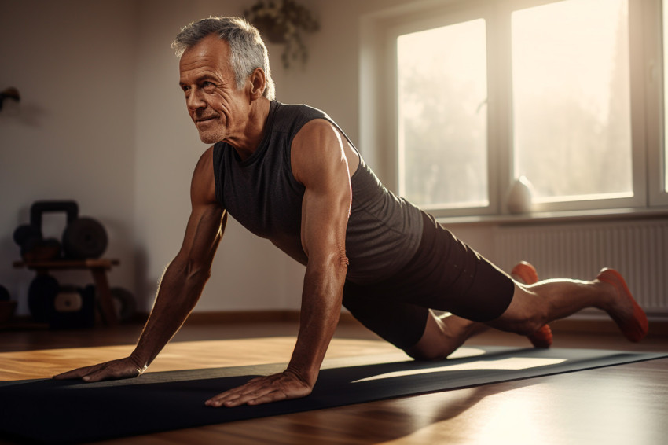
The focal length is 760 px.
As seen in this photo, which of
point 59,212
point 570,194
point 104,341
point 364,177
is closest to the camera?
point 364,177

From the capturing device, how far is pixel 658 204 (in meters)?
3.67

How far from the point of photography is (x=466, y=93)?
4445mm

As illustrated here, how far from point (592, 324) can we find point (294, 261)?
5.98 feet

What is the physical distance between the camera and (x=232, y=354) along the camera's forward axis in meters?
2.69

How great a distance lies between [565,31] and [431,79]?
84 centimetres

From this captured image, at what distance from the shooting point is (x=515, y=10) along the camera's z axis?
13.9 feet

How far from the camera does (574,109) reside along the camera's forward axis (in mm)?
4078

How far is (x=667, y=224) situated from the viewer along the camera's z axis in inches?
137

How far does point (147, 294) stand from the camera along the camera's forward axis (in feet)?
16.4

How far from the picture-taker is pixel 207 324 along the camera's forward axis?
4.67m

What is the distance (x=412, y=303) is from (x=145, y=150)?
3461 mm

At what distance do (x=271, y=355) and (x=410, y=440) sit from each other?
5.16 ft

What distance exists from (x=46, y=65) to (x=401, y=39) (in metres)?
2.29

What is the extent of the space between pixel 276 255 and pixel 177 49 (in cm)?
326

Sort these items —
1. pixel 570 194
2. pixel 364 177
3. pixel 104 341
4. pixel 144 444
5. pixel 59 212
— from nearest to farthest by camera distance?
1. pixel 144 444
2. pixel 364 177
3. pixel 104 341
4. pixel 570 194
5. pixel 59 212

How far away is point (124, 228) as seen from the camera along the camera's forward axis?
515cm

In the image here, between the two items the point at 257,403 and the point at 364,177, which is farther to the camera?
the point at 364,177

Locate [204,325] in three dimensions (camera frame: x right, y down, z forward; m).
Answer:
(-0.78, 0.62, 4.62)

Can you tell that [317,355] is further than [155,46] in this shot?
No

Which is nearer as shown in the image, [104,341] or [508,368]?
[508,368]

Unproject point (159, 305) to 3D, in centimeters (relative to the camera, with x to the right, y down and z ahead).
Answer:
(-41, 20, 180)

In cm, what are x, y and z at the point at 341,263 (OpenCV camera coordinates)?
(1, 8, 153)
